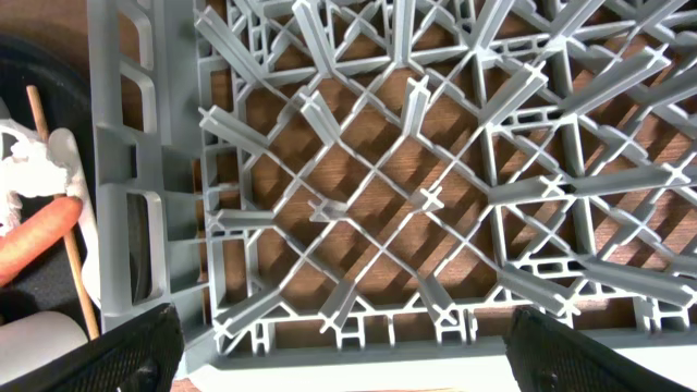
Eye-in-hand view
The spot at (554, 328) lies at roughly 77 mm from the camera.
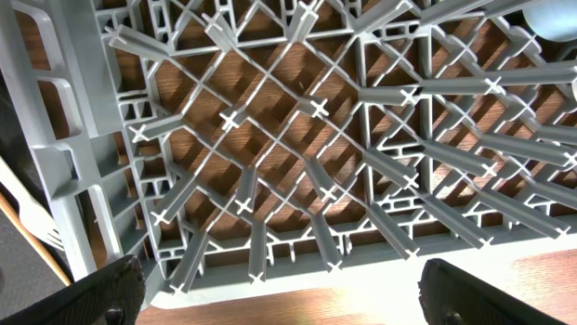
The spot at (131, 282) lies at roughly 86 mm from the camera.
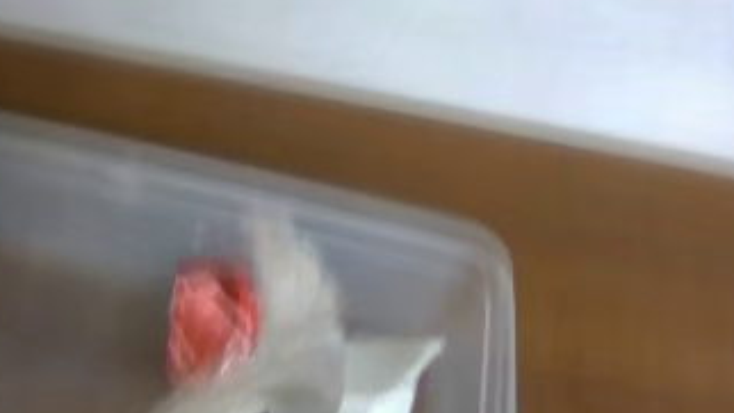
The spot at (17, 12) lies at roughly 449 mm from the camera.
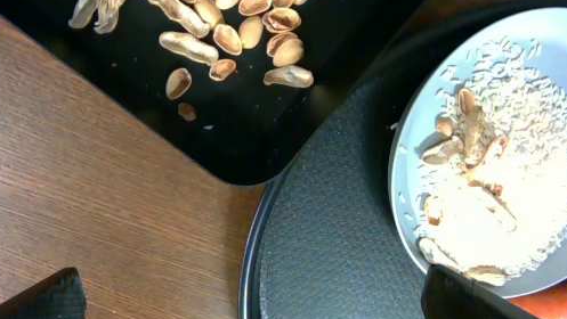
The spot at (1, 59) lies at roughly 185 mm from the camera.
